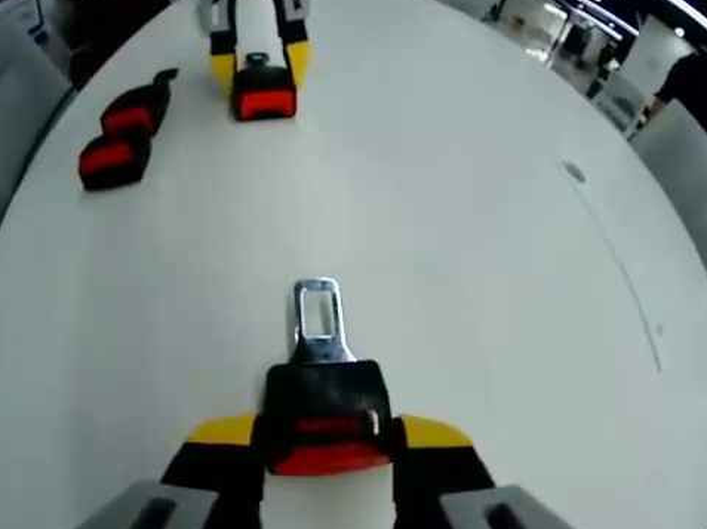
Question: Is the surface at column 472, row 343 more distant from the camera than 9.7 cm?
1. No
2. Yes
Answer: 2

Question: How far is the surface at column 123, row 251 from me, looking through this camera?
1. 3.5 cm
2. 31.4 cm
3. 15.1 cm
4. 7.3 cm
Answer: 3

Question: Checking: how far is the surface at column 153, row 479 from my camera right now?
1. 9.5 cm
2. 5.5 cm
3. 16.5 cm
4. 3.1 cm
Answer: 1

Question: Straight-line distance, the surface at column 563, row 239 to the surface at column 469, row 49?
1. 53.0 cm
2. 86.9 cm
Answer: 1

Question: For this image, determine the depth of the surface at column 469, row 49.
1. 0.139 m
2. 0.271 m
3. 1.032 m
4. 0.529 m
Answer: 4

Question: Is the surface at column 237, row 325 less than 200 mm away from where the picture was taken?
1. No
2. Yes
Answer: 2

